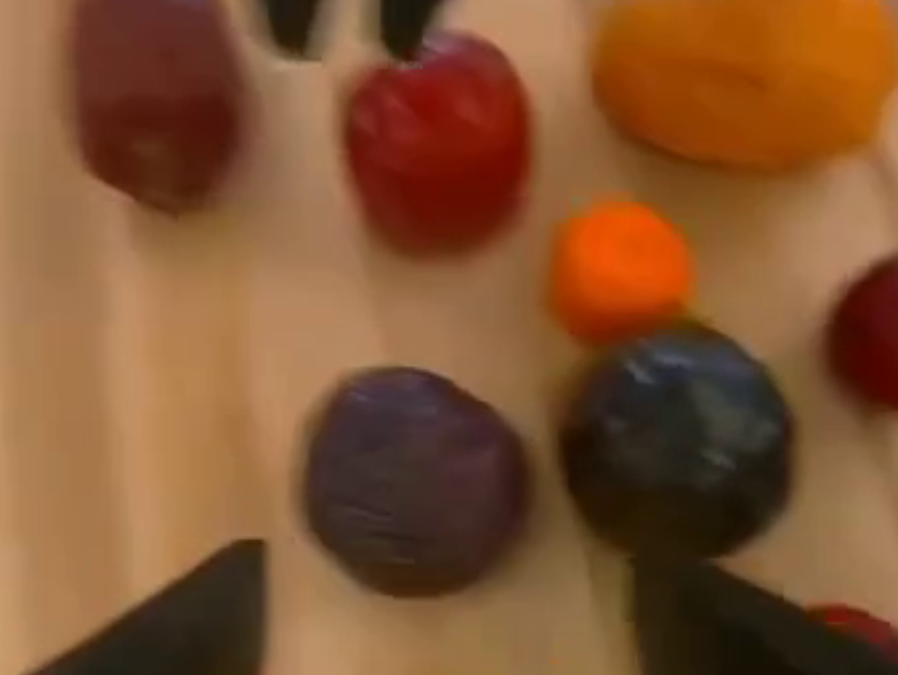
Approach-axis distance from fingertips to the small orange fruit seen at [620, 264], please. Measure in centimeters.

15.3 cm

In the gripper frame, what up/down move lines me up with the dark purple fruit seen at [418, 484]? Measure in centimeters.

down: 3.1 cm

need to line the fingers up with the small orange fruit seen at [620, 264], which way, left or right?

right

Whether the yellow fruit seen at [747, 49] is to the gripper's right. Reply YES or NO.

YES

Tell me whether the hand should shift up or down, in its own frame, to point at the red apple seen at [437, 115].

up

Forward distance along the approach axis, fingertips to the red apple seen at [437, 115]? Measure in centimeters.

16.3 cm

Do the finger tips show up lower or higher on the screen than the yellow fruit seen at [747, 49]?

lower

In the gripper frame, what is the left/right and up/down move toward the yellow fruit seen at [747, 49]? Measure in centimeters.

right: 9.3 cm, up: 7.4 cm

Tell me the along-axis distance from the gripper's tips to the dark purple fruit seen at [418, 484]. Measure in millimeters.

100 mm

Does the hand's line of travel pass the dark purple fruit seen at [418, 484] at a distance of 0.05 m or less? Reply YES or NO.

YES

